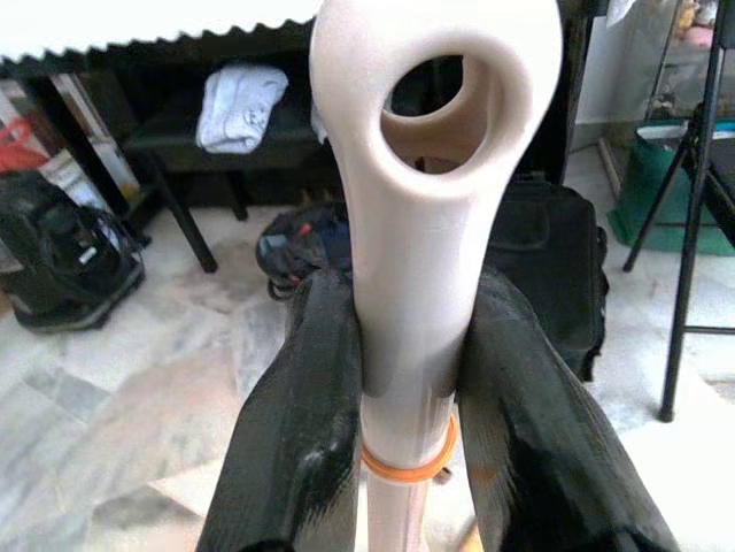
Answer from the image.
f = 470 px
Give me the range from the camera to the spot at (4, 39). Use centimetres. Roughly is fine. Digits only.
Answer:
98
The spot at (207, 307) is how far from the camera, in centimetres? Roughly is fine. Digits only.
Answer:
123
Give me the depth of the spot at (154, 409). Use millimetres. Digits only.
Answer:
1035
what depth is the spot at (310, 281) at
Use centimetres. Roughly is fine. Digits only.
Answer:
9
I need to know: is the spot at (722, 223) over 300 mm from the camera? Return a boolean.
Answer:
true
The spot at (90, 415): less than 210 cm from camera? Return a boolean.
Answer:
true
